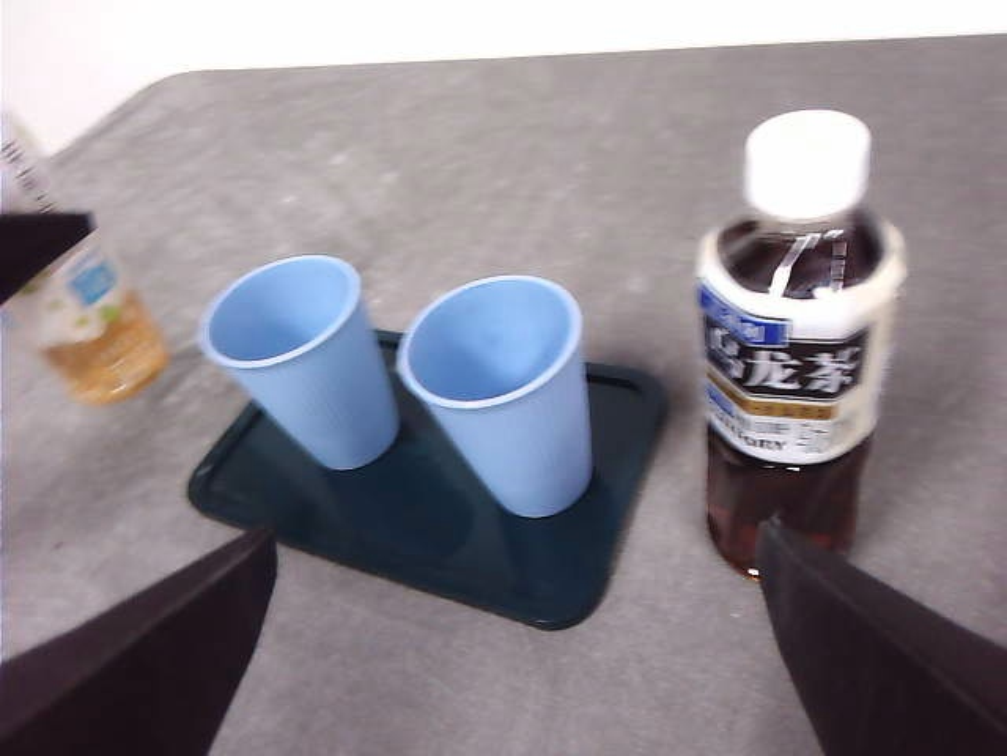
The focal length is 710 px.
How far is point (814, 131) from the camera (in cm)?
19.3
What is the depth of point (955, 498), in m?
0.328
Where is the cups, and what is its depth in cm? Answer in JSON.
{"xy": [298, 363], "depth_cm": 34.2}
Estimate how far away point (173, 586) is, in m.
0.098
